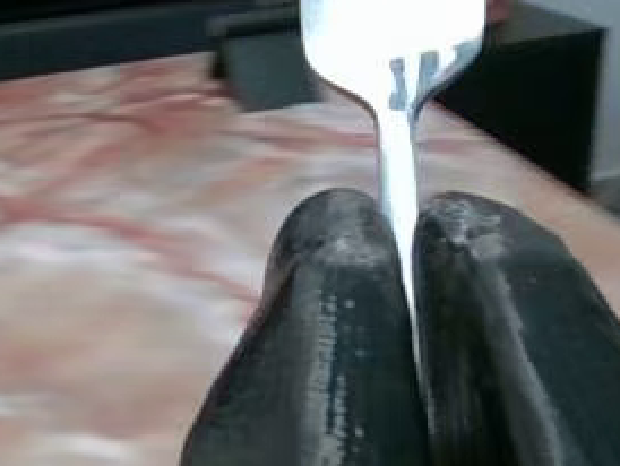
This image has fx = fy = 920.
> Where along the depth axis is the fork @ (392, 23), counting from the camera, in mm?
119mm
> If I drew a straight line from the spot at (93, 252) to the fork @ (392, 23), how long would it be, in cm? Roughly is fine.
38cm
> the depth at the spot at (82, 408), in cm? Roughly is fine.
34cm
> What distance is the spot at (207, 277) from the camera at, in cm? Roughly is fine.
44cm
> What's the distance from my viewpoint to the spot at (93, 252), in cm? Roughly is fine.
47cm
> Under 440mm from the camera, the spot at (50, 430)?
yes
